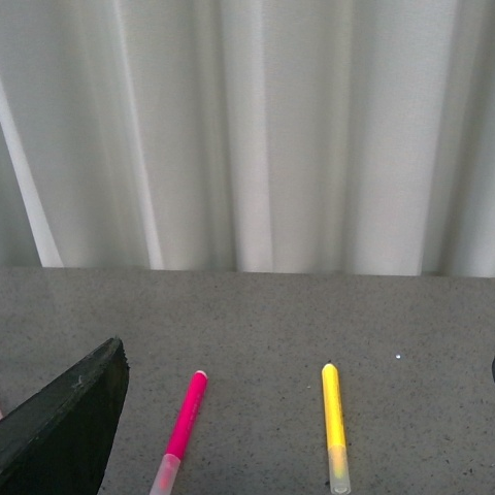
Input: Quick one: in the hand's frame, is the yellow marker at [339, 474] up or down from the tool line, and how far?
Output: 25.3 cm down.
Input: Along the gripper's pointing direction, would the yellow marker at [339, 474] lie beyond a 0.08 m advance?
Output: Yes.
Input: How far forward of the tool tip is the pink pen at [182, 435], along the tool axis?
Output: 18.1 cm.
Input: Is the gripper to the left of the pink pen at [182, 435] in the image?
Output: No.
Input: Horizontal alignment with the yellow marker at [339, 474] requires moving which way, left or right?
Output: Right.
